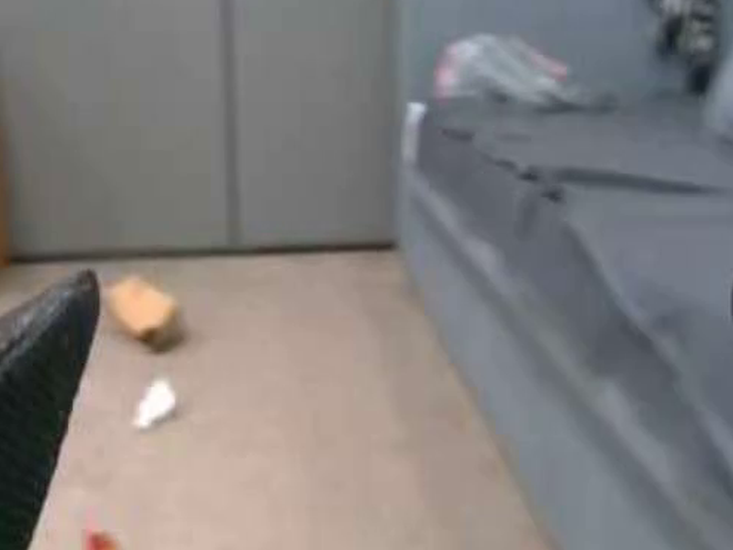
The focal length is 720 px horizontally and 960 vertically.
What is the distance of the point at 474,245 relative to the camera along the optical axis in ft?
3.30

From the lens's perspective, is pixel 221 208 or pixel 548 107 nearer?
pixel 548 107

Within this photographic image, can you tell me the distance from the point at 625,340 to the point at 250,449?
1.653 ft

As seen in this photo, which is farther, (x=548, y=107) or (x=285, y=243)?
(x=285, y=243)

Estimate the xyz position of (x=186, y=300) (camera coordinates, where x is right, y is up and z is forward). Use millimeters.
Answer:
(-352, -38, 1399)

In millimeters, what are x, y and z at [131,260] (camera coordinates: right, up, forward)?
(-557, 25, 1696)

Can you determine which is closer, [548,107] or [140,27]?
[548,107]

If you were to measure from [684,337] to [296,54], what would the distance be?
1.32 meters

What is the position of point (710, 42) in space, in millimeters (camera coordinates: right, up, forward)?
(703, 358, 1486)

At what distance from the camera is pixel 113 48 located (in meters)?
1.64

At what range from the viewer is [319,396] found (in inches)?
41.68

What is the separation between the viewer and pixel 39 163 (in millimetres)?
1666

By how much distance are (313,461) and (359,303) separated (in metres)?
0.51

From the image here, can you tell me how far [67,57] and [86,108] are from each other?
0.311ft

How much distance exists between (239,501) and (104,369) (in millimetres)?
404

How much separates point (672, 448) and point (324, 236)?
4.281 feet

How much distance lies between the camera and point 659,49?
1.58m

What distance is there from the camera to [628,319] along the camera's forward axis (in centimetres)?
58.9

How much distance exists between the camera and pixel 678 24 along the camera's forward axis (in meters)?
1.52

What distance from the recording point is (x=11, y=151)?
1650 millimetres

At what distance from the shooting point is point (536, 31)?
157.3 centimetres
